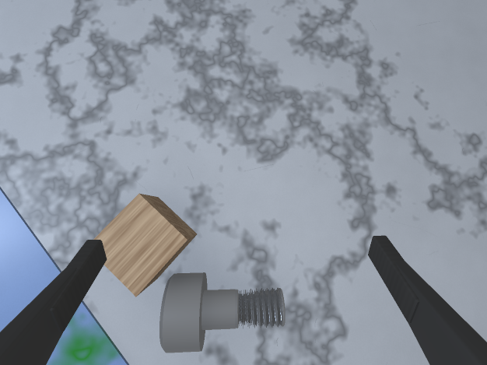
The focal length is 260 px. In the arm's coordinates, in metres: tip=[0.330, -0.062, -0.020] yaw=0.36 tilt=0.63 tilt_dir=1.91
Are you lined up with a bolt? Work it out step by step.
Bolt: at (211, 310)
Where the gripper would land if lowered vertically: (238, 232)
Gap right in the picture ≈ -0.014 m
Gap up in the picture ≈ -0.038 m
Picture right, in the arm's axes = (cos(yaw), sin(yaw)) = (cos(0.36), sin(0.36)) = (0.936, 0.352)
Picture up, in the arm's axes = (-sin(yaw), cos(yaw)) = (-0.352, 0.936)
Move = gap right × picture right + gap up × picture up = -0.014 × (0.936, 0.352) + (-0.038) × (-0.352, 0.936) = (0.000, -0.040) m
Goal = tip + move = (0.330, -0.062) + (0.000, -0.040) = (0.330, -0.102) m
Distance to move = √(0.000² + (-0.040)²) = 0.040 m
Lined up (within 0.02 m)? 0.040 ≥ 0.02, so no
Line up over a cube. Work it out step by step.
Cube: at (144, 241)
Where the gripper would land if lowered vertically: (238, 232)
Gap right in the picture ≈ -0.049 m
Gap up in the picture ≈ -0.002 m
Picture right, in the arm's axes = (cos(yaw), sin(yaw)) = (cos(0.36), sin(0.36)) = (0.936, 0.352)
Picture up, in the arm's axes = (-sin(yaw), cos(yaw)) = (-0.352, 0.936)
Move = gap right × picture right + gap up × picture up = -0.049 × (0.936, 0.352) + (-0.002) × (-0.352, 0.936) = (-0.045, -0.019) m
Goal = tip + move = (0.330, -0.062) + (-0.045, -0.019) = (0.285, -0.081) m
Distance to move = √((-0.045)² + (-0.019)²) = 0.049 m
Lined up before the move (within 0.02 m)? 0.049 ≥ 0.02, so no
